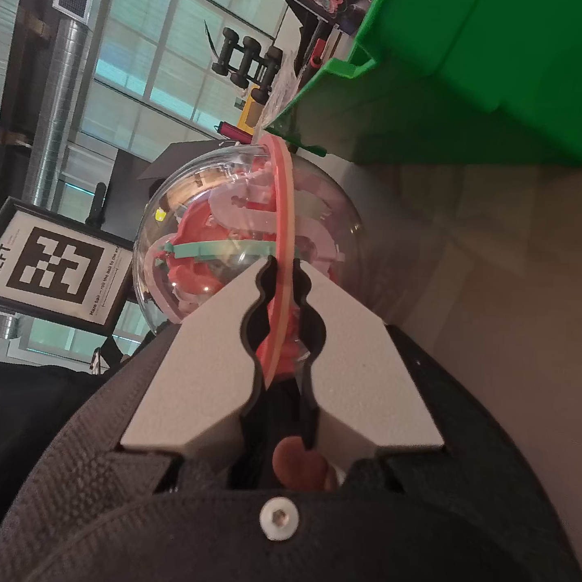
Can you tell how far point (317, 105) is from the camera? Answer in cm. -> Looks like 16.8 centimetres.
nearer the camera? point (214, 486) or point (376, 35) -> point (214, 486)
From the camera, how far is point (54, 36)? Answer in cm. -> Around 380.8 centimetres.
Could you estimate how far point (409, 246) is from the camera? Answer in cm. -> 21.4 centimetres, roughly.
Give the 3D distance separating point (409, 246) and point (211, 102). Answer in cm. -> Approximately 546.1 centimetres.
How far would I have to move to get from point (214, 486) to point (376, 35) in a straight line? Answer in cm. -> Close to 11.3 centimetres.
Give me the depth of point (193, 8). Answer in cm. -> Looks like 433.9 centimetres.
